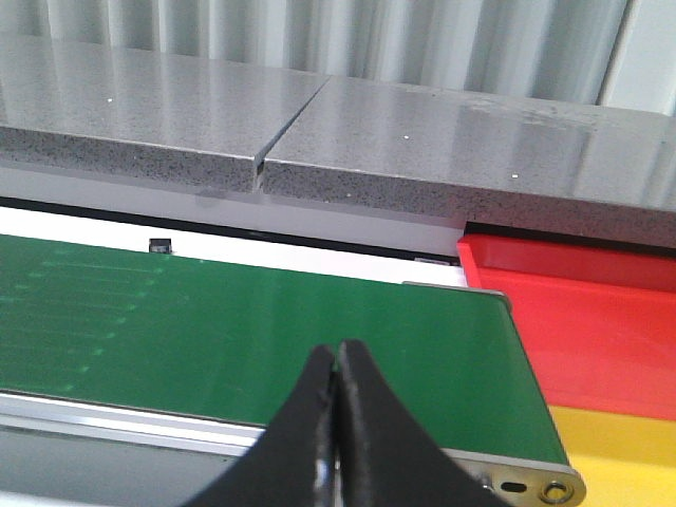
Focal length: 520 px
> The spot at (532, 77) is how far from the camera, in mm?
1020 mm
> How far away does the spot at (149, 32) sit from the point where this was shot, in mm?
1091 mm
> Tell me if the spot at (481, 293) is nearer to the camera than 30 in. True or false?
true
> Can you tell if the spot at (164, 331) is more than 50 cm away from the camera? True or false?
false
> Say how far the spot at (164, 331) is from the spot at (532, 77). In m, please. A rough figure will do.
0.94 m
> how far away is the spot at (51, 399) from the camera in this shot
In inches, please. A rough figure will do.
10 in
